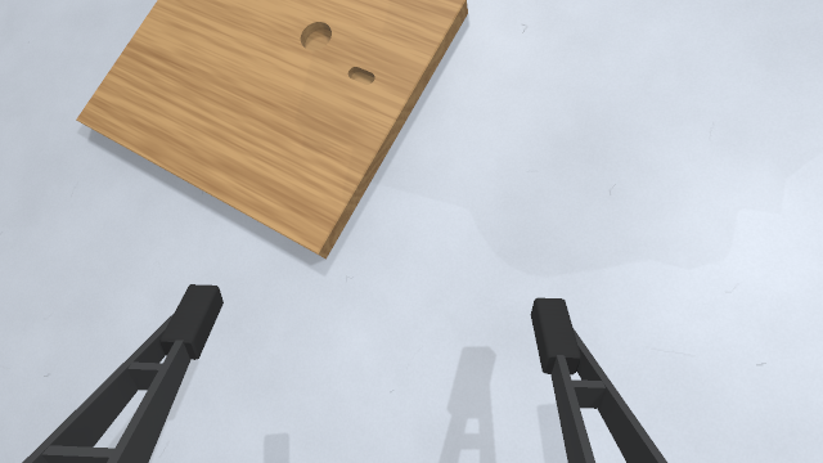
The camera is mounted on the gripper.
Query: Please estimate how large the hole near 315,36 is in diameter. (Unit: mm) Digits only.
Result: 13
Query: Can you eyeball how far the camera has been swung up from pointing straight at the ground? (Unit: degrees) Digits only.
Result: 18
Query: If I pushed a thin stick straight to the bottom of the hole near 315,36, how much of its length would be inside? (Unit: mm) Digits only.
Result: 5
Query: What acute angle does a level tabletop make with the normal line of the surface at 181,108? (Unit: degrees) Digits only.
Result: 90
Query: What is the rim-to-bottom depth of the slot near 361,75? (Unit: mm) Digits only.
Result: 4
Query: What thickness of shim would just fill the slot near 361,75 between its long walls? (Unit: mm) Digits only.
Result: 5
